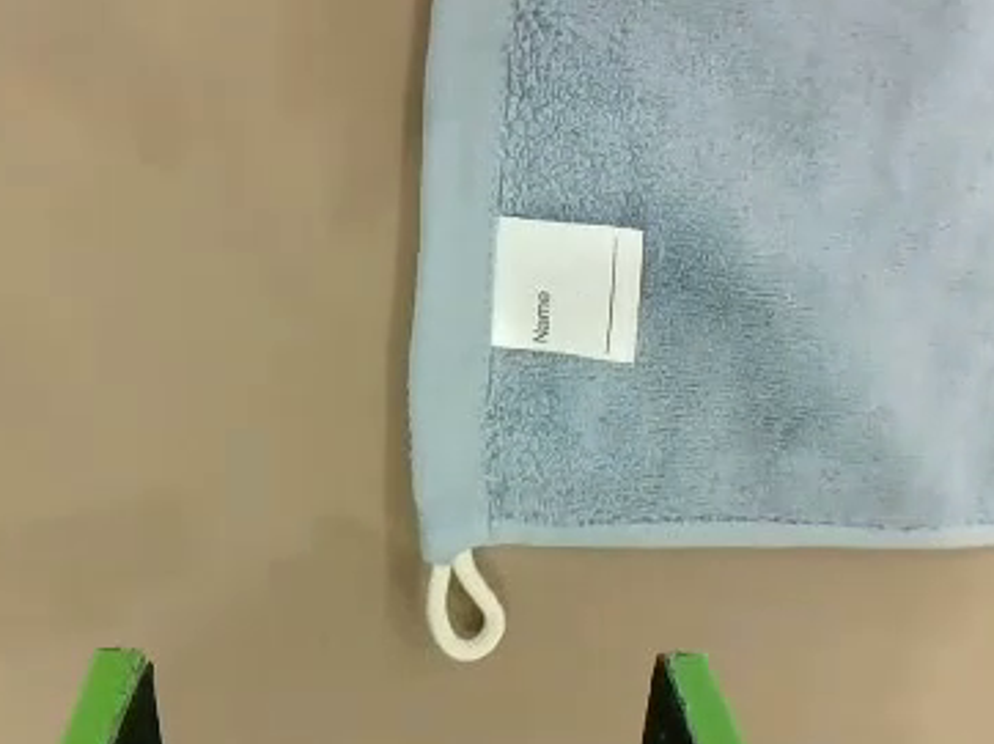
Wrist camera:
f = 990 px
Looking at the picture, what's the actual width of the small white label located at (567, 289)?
The estimated width of the small white label located at (567, 289) is 3.6 cm.

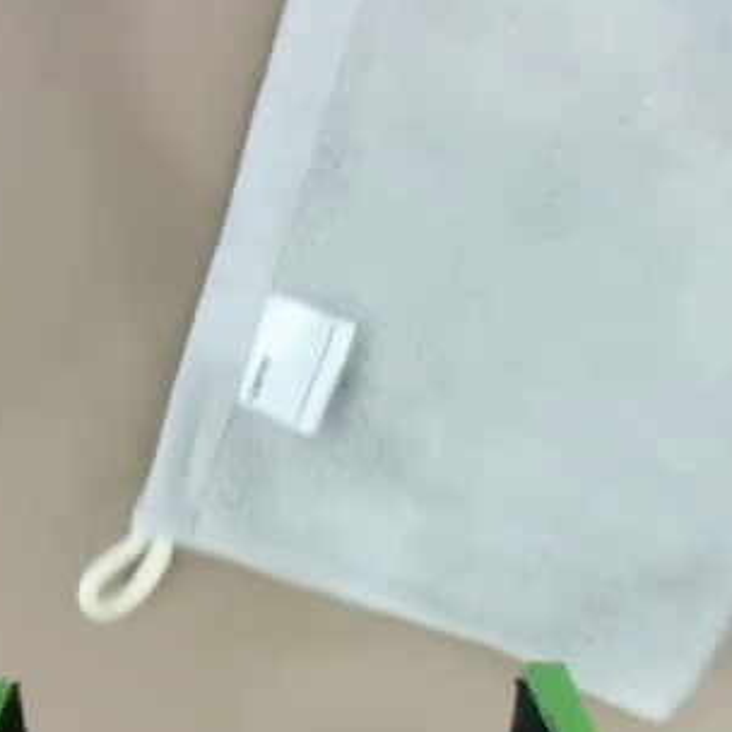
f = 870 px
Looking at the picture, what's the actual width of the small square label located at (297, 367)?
The estimated width of the small square label located at (297, 367) is 2.4 cm.

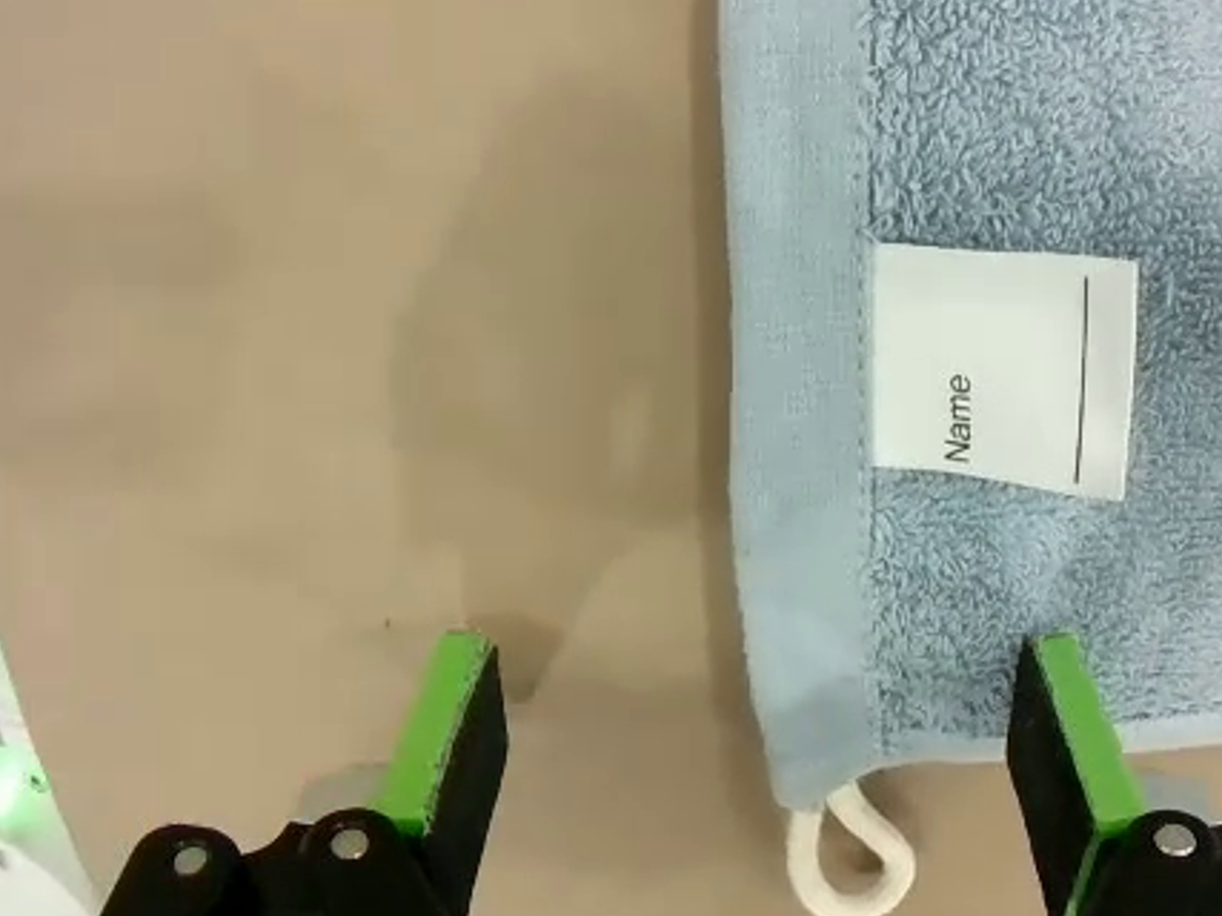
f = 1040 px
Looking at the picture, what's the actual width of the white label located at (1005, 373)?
The estimated width of the white label located at (1005, 373) is 3.6 cm.

